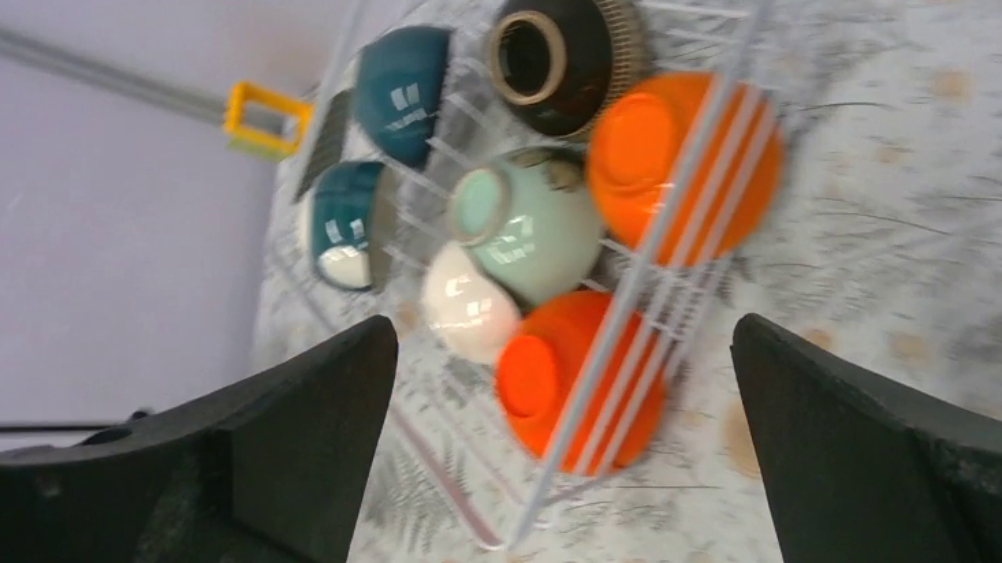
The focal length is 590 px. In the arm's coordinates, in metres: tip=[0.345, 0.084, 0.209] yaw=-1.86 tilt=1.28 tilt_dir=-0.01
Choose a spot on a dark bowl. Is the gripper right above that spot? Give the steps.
Dark bowl: at (567, 55)
Where the gripper would land: (848, 376)
Gap right in the image ~ -0.096 m
Gap up in the image ~ 0.180 m
Image right, in the arm's axes = (cos(yaw), sin(yaw)) = (cos(-1.86), sin(-1.86)) = (-0.285, -0.958)
Image up, in the arm's axes = (-sin(yaw), cos(yaw)) = (0.958, -0.285)
Move = gap right * image right + gap up * image up = -0.096 * (-0.285, -0.958) + 0.180 * (0.958, -0.285) = (0.200, 0.041) m
Goal = tip + move = (0.345, 0.084) + (0.200, 0.041) = (0.545, 0.125) m
Distance to move = sqrt(0.200**2 + 0.041**2) = 0.204 m
Lined up (within 0.02 m)? 0.204 >= 0.02, so no
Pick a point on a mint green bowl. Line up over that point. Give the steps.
Mint green bowl: at (526, 226)
Where the gripper would land: (848, 376)
Gap right in the image ~ -0.149 m
Gap up in the image ~ 0.094 m
Image right, in the arm's axes = (cos(yaw), sin(yaw)) = (cos(-1.86), sin(-1.86)) = (-0.285, -0.958)
Image up, in the arm's axes = (-sin(yaw), cos(yaw)) = (0.958, -0.285)
Move = gap right * image right + gap up * image up = -0.149 * (-0.285, -0.958) + 0.094 * (0.958, -0.285) = (0.133, 0.116) m
Goal = tip + move = (0.345, 0.084) + (0.133, 0.116) = (0.478, 0.200) m
Distance to move = sqrt(0.133**2 + 0.116**2) = 0.176 m
Lined up before moving (within 0.02 m)? 0.176 >= 0.02, so no
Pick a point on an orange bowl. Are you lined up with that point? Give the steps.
Orange bowl: at (640, 137)
Where the gripper would land: (848, 376)
Gap right in the image ~ -0.062 m
Gap up in the image ~ 0.123 m
Image right, in the arm's axes = (cos(yaw), sin(yaw)) = (cos(-1.86), sin(-1.86)) = (-0.285, -0.958)
Image up, in the arm's axes = (-sin(yaw), cos(yaw)) = (0.958, -0.285)
Move = gap right * image right + gap up * image up = -0.062 * (-0.285, -0.958) + 0.123 * (0.958, -0.285) = (0.136, 0.024) m
Goal = tip + move = (0.345, 0.084) + (0.136, 0.024) = (0.481, 0.108) m
Distance to move = sqrt(0.136**2 + 0.024**2) = 0.138 m
Lined up (within 0.02 m)? 0.138 >= 0.02, so no
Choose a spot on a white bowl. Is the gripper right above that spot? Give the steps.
White bowl: at (470, 308)
Where the gripper would land: (848, 376)
Gap right in the image ~ -0.197 m
Gap up in the image ~ 0.050 m
Image right, in the arm's axes = (cos(yaw), sin(yaw)) = (cos(-1.86), sin(-1.86)) = (-0.285, -0.958)
Image up, in the arm's axes = (-sin(yaw), cos(yaw)) = (0.958, -0.285)
Move = gap right * image right + gap up * image up = -0.197 * (-0.285, -0.958) + 0.050 * (0.958, -0.285) = (0.104, 0.174) m
Goal = tip + move = (0.345, 0.084) + (0.104, 0.174) = (0.449, 0.258) m
Distance to move = sqrt(0.104**2 + 0.174**2) = 0.203 m
Lined up (within 0.02 m)? 0.203 >= 0.02, so no
